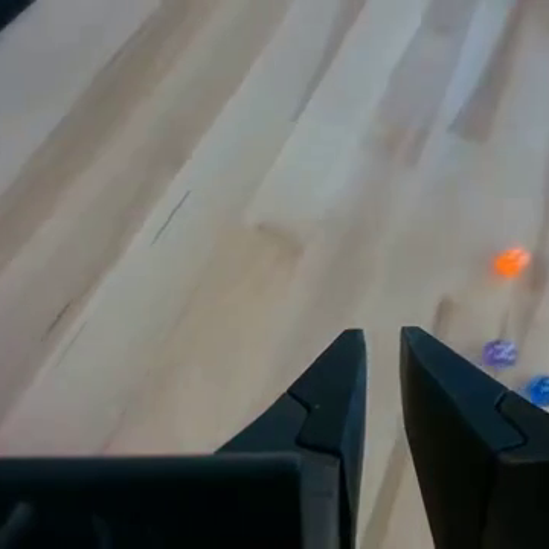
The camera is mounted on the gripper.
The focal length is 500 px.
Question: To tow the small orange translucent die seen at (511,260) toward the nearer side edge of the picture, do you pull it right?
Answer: Yes.

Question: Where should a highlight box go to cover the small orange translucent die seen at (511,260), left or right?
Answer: Right.

